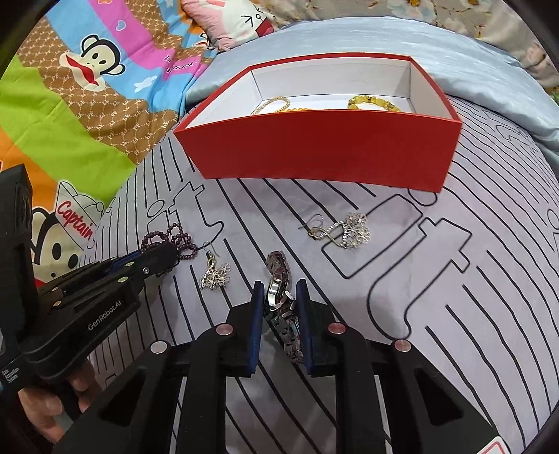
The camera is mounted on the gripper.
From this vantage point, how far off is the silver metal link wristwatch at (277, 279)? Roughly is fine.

12 centimeters

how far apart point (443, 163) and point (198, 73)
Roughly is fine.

58 centimeters

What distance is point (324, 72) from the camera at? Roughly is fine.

22 centimeters

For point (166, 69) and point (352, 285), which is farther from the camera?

Point (166, 69)

